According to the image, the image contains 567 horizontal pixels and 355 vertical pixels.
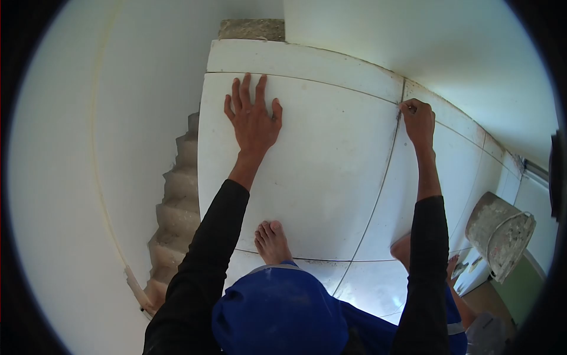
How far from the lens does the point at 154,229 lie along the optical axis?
1.16 m

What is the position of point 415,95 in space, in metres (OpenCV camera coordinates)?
(0.342, -0.214, 0.360)

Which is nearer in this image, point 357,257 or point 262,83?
point 262,83

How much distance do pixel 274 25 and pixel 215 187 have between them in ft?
1.50

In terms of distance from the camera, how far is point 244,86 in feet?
1.16

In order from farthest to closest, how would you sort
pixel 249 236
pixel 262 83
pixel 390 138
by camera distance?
pixel 249 236 > pixel 390 138 > pixel 262 83

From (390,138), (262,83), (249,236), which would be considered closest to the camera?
(262,83)

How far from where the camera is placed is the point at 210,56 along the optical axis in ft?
1.15

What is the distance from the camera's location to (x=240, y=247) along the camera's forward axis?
520 mm

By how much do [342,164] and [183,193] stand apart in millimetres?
1470

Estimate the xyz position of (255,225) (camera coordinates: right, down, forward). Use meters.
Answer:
(-0.088, 0.138, 0.493)

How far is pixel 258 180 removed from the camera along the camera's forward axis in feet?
1.48

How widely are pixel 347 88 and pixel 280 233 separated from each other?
404 mm

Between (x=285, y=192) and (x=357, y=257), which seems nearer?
(x=285, y=192)

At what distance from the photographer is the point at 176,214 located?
135.2 centimetres

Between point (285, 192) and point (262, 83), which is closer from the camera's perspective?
point (262, 83)

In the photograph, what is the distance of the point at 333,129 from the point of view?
40.1cm

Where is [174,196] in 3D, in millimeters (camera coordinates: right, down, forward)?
(-993, 185, 1376)

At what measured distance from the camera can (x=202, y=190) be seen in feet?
1.51

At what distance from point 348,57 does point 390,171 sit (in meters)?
0.31

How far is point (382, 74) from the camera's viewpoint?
35.1cm

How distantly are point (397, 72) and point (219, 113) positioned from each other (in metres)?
0.46

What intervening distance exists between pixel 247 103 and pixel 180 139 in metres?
1.47
